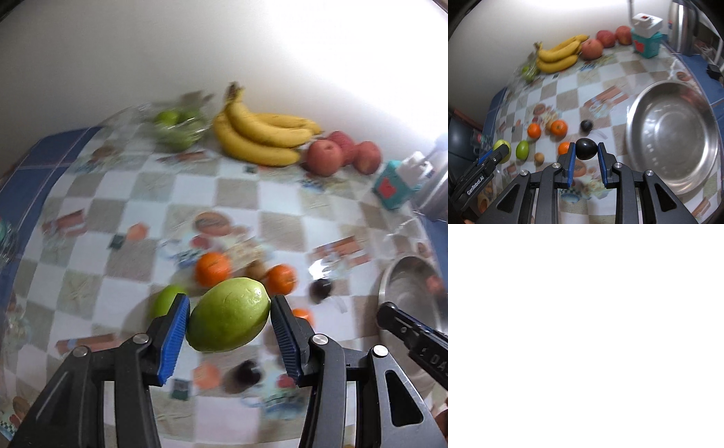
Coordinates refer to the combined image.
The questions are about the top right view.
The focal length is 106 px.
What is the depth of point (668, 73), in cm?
20.7
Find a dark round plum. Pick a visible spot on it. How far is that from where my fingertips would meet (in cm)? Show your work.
Where the fingertips would meet: at (586, 147), depth ≈ 12.9 cm
Dark round plum: at (586, 149), depth ≈ 11.5 cm
Forward = object depth - fingertip depth = 11.5 - 12.9 = -1.4 cm
Right of the fingertips ≈ 0.0 cm
Down from the fingertips ≈ -0.2 cm
Total distance = √(forward² + right² + down²) = √((-1.4)² + 0.0² + (-0.2)²) = 1.4 cm
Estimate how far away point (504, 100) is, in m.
0.44
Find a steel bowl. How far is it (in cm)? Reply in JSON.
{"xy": [671, 136], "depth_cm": 15.9}
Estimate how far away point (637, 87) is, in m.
0.22
